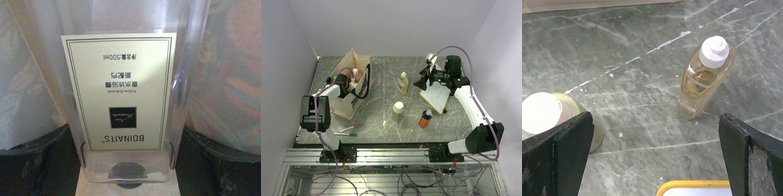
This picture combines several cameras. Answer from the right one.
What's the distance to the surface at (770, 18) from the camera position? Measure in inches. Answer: roughly 18.3 inches
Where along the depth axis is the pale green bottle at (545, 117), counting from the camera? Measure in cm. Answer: roughly 26.5 centimetres
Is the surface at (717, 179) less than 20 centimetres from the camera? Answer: no
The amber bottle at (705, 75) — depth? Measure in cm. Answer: roughly 27.1 centimetres
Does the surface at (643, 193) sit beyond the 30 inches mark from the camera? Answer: no
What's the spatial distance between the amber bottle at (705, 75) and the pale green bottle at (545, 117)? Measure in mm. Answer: roughly 184 millimetres
